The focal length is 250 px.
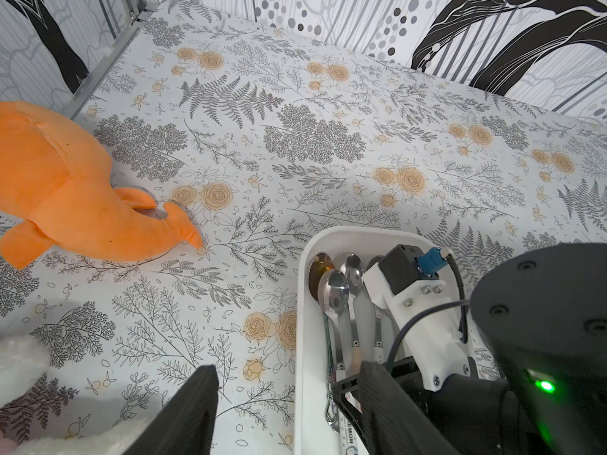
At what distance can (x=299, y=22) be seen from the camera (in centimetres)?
46.2

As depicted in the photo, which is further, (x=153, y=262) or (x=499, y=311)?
(x=153, y=262)

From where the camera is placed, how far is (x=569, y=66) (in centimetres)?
46.4

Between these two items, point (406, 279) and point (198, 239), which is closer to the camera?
point (406, 279)

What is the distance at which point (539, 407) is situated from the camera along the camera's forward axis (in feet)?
0.349

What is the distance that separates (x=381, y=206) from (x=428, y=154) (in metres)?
0.131

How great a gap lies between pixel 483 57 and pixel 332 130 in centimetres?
30.5

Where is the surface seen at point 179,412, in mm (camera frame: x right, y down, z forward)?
(-34, 47, 66)

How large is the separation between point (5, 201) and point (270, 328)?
0.271 metres

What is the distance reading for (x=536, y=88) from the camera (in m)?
0.497

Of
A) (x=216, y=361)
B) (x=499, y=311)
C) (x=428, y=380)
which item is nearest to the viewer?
(x=499, y=311)

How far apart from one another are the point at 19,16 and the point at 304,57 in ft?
1.292

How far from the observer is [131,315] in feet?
0.844

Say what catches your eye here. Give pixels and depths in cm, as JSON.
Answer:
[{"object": "blue connector", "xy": [429, 262], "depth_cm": 20.6}, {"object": "green light", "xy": [546, 385], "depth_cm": 9.7}]

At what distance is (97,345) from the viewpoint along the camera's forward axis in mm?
242

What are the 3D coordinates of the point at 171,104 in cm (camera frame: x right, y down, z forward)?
(-19.7, -17.1, 36.7)

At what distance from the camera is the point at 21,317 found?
23.7cm

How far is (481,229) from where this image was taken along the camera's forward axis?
0.384m
